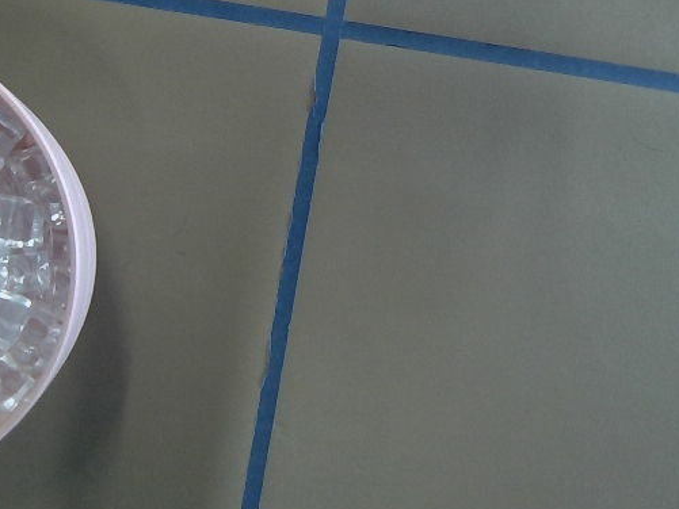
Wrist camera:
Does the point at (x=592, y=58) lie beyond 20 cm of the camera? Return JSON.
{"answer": true}
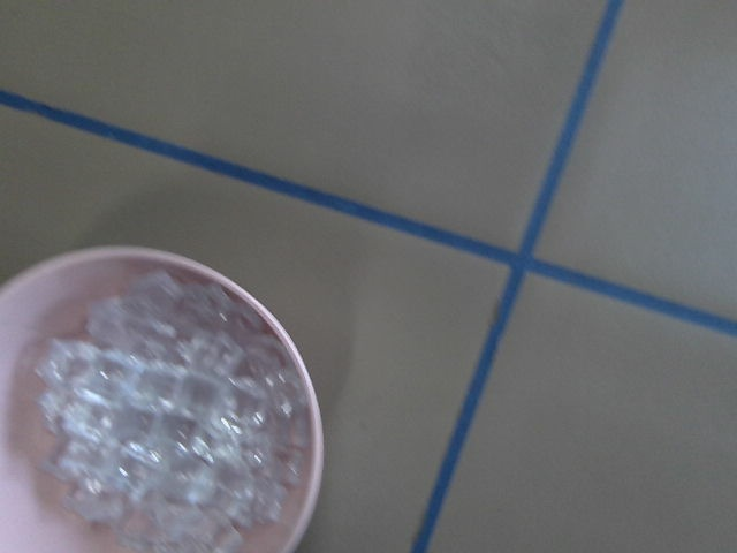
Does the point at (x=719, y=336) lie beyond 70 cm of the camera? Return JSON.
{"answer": false}
